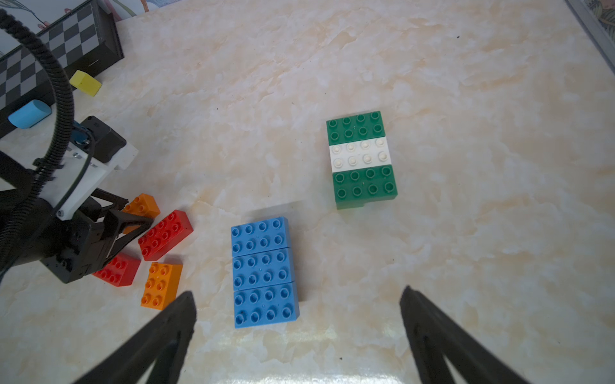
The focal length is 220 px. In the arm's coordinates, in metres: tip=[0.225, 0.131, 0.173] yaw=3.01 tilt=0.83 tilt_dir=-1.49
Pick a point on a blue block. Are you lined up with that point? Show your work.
Blue block: at (262, 273)
Where the gripper would land if it went straight down: (333, 284)
Error right in the image ≈ -0.070 m
Error up in the image ≈ 0.011 m
Image right, in the arm's axes = (cos(yaw), sin(yaw)) = (cos(3.01), sin(3.01)) = (-0.991, 0.131)
Image up, in the arm's axes = (-sin(yaw), cos(yaw)) = (-0.131, -0.991)
Move = error right · image right + error up · image up = -0.070 · (-0.991, 0.131) + 0.011 · (-0.131, -0.991) = (0.068, -0.020) m
Target = tip + move = (0.225, 0.131) + (0.068, -0.020) = (0.293, 0.111) m
Length of the move = √(0.068² + (-0.020)²) = 0.071 m
Lined up (within 0.02 m)? 0.071 ≥ 0.02, so no
